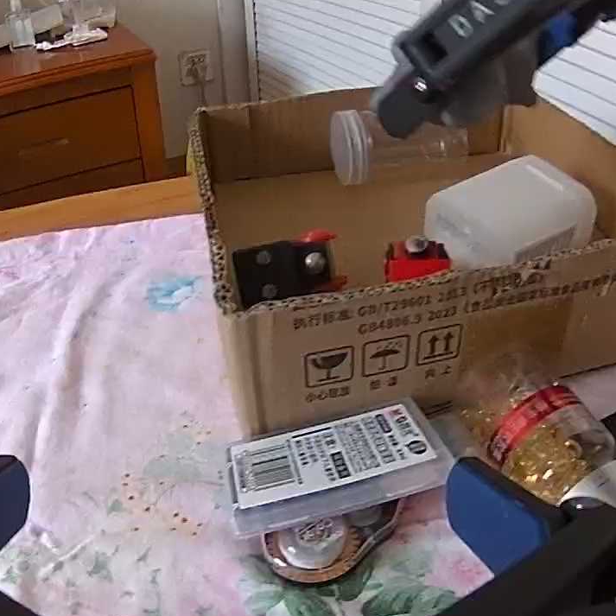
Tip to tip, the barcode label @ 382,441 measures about 78 mm.
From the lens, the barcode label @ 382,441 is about 249 mm away.
